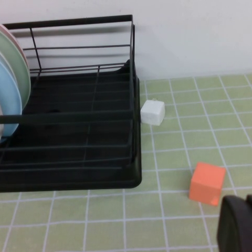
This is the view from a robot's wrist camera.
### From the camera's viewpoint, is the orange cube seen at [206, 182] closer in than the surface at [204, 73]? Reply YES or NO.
YES

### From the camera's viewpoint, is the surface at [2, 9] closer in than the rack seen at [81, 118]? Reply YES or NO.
NO

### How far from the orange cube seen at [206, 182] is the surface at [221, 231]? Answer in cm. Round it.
29 centimeters

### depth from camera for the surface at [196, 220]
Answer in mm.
391 millimeters

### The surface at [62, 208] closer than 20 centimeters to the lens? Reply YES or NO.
NO

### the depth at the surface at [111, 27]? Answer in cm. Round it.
63 centimeters

